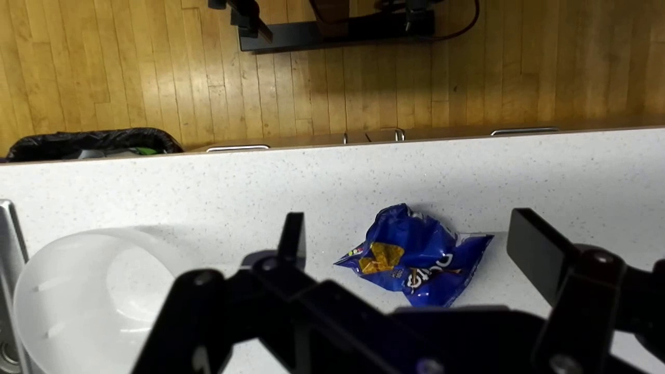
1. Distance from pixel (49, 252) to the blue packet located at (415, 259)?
40 cm.
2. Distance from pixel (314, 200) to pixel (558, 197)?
29 cm.
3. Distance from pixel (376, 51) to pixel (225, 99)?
54 cm.
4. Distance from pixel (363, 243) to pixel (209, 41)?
111 cm.
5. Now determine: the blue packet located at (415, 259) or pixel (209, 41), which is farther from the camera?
Pixel (209, 41).
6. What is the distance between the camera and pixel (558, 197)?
46 cm.
